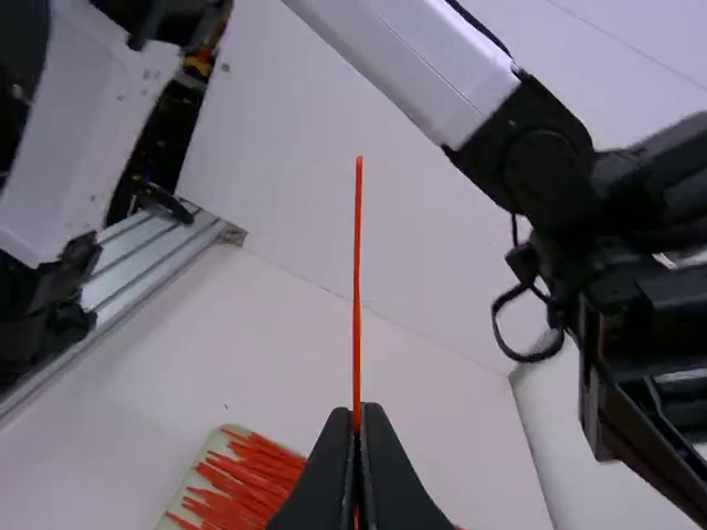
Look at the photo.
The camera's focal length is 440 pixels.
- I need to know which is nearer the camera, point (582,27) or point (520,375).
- Point (582,27), it seems.
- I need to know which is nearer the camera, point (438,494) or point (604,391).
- Point (604,391), it seems.
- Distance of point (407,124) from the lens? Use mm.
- Somewhere near 724mm.
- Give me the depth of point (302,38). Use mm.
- Looks like 689mm.
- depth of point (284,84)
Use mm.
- I'd estimate 721mm.
